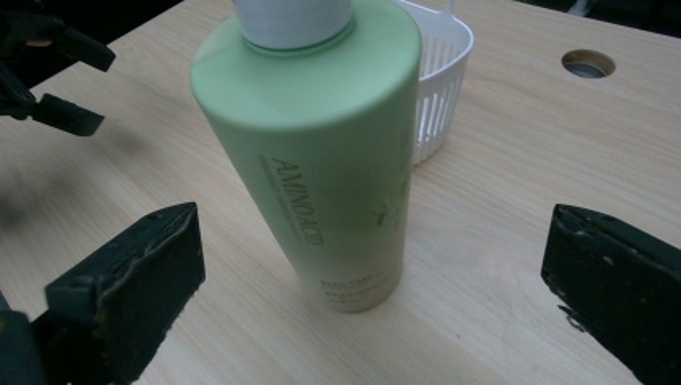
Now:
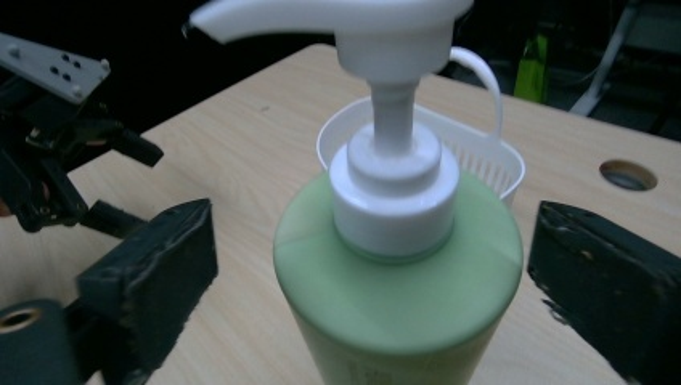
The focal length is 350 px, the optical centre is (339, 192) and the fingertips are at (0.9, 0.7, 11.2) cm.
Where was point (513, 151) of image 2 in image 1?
[463, 25]
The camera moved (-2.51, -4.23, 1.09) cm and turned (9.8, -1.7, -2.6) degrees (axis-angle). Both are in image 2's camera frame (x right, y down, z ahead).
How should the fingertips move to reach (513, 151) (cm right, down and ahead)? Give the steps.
In image 1: (463, 25)
Lens distortion: small
With the camera's turn undone = (463, 25) rotated by (-9.8, 1.7, 2.6) degrees = (473, 98)
Disparity in y = 98 − 151 = -53 px
Pixels from centre = 98 − 192 = -94 px
Depth = (focal length × move down − pixels from centre × move ahead) ÷ disparity = (350 × (-4.23) − (-94) × 1.09) ÷ (-53) = (-1480.5 − (-102.46)) ÷ (-53) = -1378.04 ÷ (-53) = 26.0 cm
Right of the camera = (x − centre x) × depth ÷ focal length = (513 − 339) × 26.0 ÷ 350 = 12.9 cm
Down from the camera = (y − centre y) × depth ÷ focal length = (151 − 192) × 26.0 ÷ 350 = -3.0 cm
From the fingertips = (right, down, depth) − fingertips = (12.9, -3.0, 26.0) − (0.9, 0.7, 11.2) = (12.0, -3.7, 14.8) cm
Between the fingers? no
